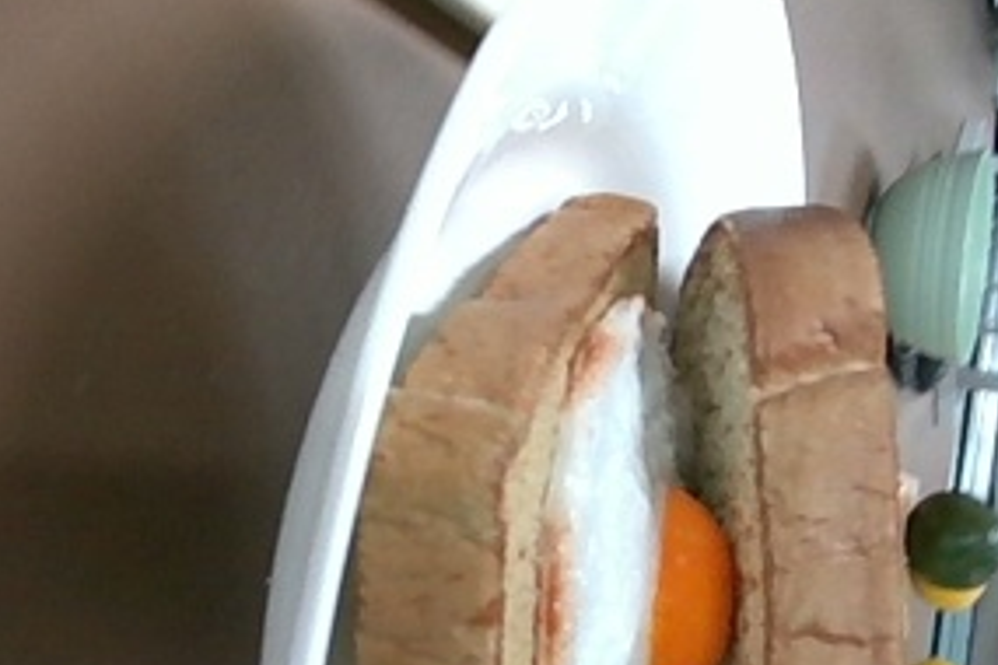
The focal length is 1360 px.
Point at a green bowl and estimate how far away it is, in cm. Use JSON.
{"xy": [936, 215], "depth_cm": 72.2}
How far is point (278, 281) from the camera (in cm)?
23.9
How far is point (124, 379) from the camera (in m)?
0.205
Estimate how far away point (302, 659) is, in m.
0.134
